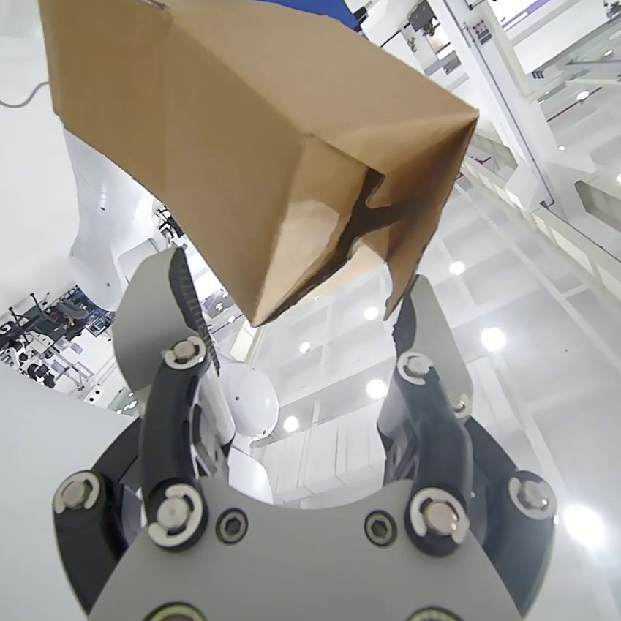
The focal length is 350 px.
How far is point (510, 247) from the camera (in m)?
6.12
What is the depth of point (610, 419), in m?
3.63
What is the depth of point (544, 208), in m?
5.75
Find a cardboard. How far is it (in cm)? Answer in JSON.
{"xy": [298, 152], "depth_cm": 8.7}
